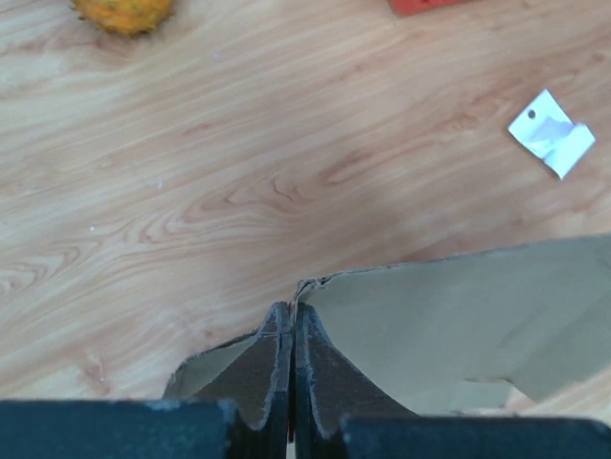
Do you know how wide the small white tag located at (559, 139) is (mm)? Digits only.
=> 64
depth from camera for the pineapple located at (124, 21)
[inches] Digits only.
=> 14.4
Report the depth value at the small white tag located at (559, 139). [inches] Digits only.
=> 16.1
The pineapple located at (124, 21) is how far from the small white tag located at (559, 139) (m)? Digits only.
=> 0.377
